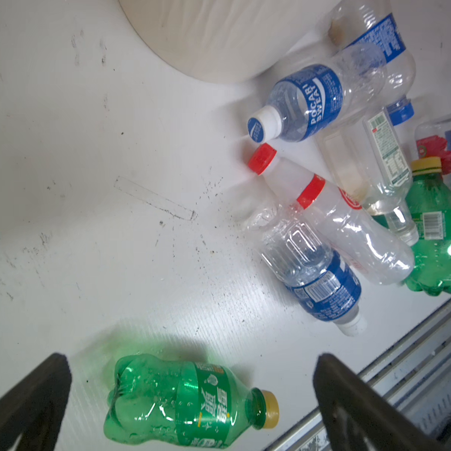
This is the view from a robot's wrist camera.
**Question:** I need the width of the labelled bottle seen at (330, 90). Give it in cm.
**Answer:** 6cm

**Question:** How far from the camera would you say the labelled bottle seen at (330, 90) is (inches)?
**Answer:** 10in

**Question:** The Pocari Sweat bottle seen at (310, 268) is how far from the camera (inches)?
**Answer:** 9in

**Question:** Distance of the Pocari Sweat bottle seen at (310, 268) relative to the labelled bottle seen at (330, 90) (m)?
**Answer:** 0.16m

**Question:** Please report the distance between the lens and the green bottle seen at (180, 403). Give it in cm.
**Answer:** 20cm

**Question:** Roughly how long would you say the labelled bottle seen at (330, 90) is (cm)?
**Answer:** 17cm

